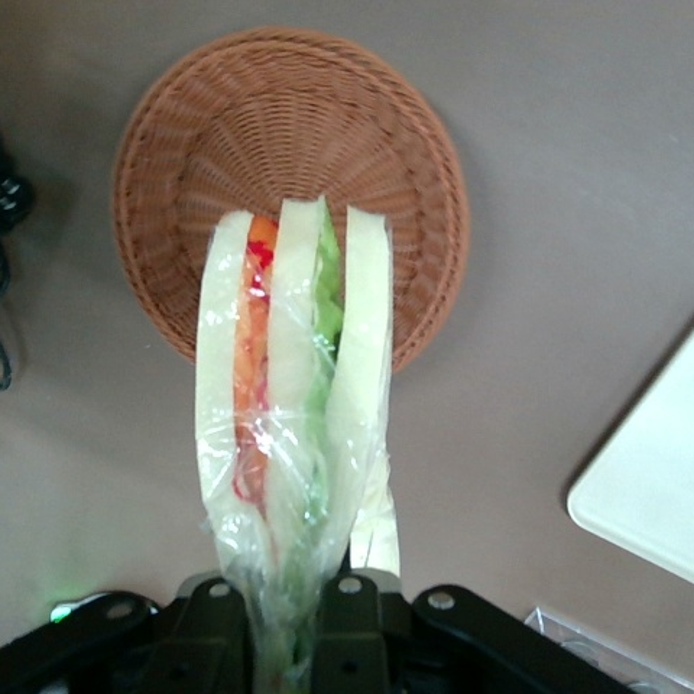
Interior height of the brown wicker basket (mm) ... 48 millimetres
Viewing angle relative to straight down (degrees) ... 22°
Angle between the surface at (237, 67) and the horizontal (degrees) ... 60°
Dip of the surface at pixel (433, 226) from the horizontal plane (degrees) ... 62°
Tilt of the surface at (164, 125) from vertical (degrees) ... 24°
